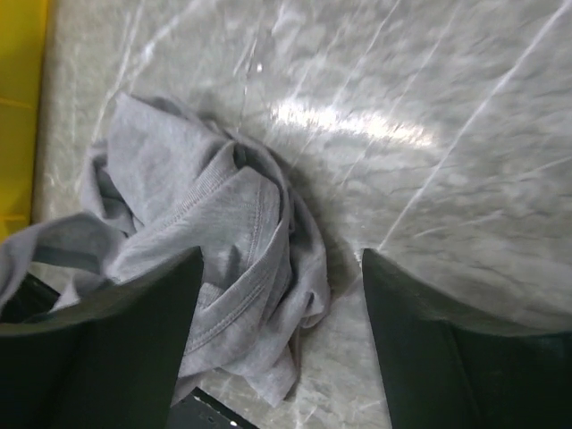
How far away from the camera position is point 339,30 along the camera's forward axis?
0.711ft

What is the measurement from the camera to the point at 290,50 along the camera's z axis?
234mm

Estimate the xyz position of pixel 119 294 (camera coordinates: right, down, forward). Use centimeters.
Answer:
(-4.6, 2.2, 9.2)

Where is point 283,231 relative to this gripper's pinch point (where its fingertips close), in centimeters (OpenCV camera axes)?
(0.0, -0.8, 4.9)

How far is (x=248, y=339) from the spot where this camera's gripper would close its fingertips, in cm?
6.5

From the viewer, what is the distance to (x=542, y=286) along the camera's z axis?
0.558ft

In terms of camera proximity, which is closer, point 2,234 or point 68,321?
point 68,321

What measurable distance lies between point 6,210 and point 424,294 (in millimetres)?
453

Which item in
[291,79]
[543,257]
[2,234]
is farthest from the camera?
[2,234]

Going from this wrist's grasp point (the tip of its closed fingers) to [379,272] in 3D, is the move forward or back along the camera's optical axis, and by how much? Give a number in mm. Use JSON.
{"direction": "back", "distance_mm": 30}

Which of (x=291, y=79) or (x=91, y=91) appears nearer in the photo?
(x=291, y=79)

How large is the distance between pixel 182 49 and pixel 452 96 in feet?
0.69

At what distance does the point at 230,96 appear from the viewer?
260mm

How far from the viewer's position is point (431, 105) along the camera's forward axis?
0.19 m

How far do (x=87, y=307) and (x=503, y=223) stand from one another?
18.3cm

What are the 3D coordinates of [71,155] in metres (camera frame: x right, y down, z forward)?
(-0.233, -0.061, 0.365)

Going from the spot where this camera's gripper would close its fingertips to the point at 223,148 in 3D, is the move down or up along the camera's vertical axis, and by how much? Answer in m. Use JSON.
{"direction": "up", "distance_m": 0.057}

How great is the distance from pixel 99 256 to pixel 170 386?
0.18 m

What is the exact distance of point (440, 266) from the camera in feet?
0.63

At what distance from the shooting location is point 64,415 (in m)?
0.07

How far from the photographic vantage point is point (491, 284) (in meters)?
0.18

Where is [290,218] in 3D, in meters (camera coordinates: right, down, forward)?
(-0.002, 0.003, 0.210)

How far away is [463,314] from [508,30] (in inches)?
6.43

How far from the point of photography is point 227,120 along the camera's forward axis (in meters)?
0.26

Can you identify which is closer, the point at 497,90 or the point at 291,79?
the point at 497,90

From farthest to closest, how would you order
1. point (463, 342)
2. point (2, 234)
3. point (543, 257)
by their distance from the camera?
point (2, 234) > point (543, 257) > point (463, 342)

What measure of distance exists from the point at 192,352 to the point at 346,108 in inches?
6.48
